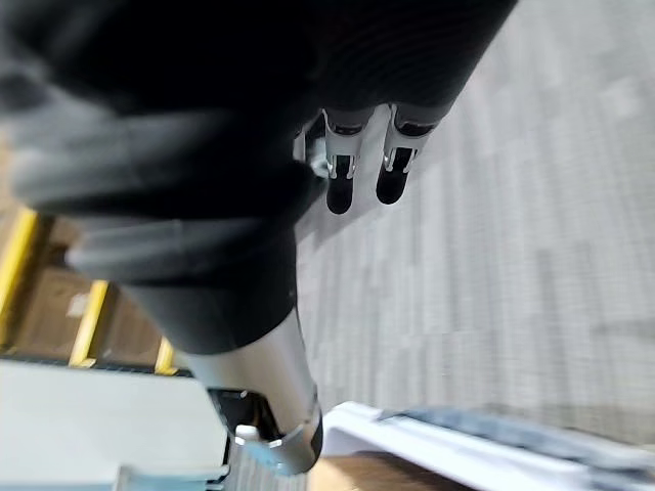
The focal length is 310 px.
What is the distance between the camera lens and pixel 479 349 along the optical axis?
0.678 meters

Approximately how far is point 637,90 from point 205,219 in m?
0.779

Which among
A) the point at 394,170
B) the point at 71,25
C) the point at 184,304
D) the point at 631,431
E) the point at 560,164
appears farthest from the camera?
the point at 560,164

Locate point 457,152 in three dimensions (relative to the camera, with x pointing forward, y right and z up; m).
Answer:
(0.860, 0.388, 0.291)

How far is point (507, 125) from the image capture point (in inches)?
29.18

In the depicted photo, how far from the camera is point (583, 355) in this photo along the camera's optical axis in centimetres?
50.3

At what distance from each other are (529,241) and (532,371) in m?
0.254

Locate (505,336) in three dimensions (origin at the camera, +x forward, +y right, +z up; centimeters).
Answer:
(63.3, 38.3, -16.2)

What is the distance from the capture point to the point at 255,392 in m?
0.104

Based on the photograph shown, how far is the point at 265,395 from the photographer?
4.18 inches

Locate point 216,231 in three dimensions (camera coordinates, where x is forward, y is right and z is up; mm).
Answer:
(63, -21, 5)

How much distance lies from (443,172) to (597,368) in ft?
1.953

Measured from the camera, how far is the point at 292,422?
0.118 metres

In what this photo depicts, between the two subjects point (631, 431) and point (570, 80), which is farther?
point (570, 80)

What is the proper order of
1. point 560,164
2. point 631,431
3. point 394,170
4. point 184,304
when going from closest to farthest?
point 184,304, point 394,170, point 631,431, point 560,164

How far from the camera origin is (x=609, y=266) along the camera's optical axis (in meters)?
0.501

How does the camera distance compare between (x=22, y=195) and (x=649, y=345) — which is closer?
(x=22, y=195)

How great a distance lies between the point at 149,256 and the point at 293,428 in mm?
91

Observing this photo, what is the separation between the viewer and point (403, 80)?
0.236 feet

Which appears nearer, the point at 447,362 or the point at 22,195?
the point at 22,195

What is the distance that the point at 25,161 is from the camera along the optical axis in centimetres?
4.8

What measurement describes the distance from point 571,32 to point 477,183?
35.2 cm

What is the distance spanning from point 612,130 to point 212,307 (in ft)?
2.472
